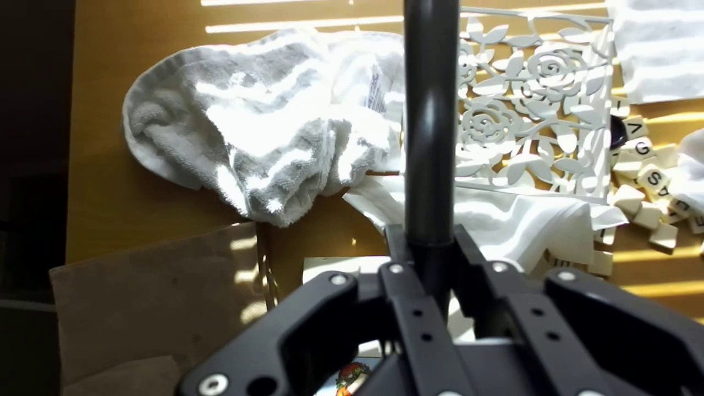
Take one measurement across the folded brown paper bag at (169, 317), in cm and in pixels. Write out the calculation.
Actual size ~ 16.6 cm
Opposite edges: (59, 344), (265, 295)
Size in the image = sqrt((265 - 59)**2 + (344 - 295)**2) = 212 px
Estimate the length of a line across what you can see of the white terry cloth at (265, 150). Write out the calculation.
Actual size ~ 14.6 cm
Opposite edges: (260, 40), (269, 222)
Size in the image = sqrt((269 - 260)**2 + (222 - 40)**2) = 182 px
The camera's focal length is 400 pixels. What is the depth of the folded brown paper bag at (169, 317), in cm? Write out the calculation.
Distance = focal length * actual size / size in the image = 400 * 16.6 / 212 = 31.3 cm
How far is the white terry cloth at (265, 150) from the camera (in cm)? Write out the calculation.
Distance = focal length * actual size / size in the image = 400 * 14.6 / 182 = 32.1 cm
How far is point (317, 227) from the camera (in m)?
0.332
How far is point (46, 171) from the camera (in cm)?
106.0
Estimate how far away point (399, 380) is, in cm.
8.4
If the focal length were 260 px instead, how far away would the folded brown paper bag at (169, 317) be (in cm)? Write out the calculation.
Distance = focal length * actual size / size in the image = 260 * 16.6 / 212 = 20.4 cm
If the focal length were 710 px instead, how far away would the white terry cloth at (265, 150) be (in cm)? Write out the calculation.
Distance = focal length * actual size / size in the image = 710 * 14.6 / 182 = 57.0 cm
